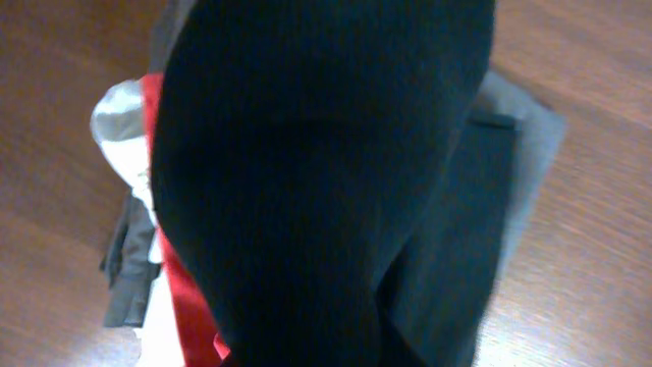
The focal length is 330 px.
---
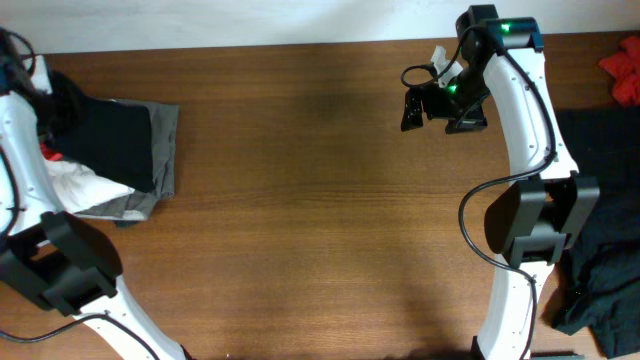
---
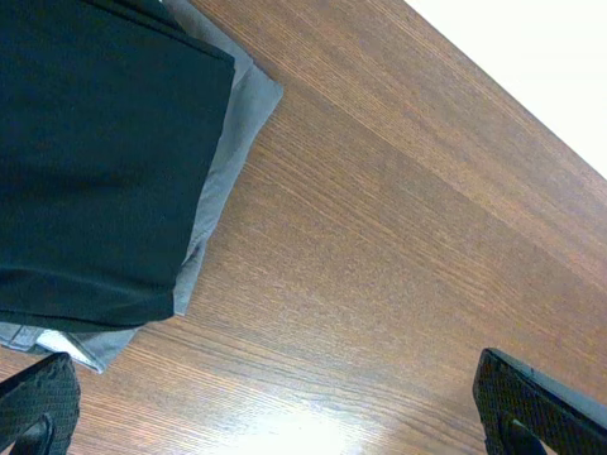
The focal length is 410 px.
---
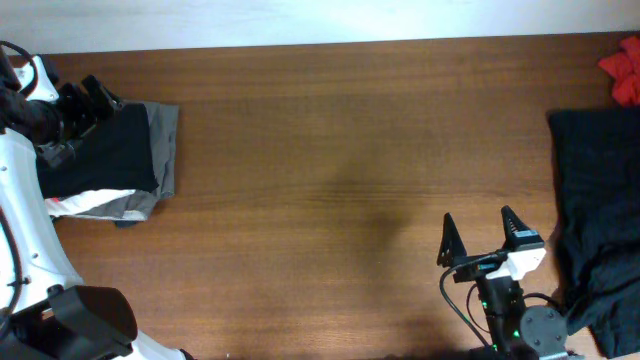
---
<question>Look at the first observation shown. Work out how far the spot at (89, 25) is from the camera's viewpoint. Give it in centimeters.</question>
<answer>27.8 centimeters</answer>
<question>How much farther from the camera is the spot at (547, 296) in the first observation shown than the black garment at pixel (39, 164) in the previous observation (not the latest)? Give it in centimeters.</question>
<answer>6.6 centimeters</answer>
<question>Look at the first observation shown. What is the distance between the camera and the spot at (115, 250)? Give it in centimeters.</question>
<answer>25.8 centimeters</answer>
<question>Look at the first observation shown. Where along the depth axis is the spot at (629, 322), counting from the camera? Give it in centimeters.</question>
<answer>27.7 centimeters</answer>
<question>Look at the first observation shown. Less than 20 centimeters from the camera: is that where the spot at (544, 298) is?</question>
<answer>no</answer>
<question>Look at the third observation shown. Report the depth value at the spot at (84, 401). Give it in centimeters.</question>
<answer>31.3 centimeters</answer>
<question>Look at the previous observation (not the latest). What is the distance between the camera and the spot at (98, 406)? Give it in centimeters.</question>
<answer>31.8 centimeters</answer>
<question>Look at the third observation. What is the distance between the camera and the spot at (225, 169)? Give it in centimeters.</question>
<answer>31.9 centimeters</answer>
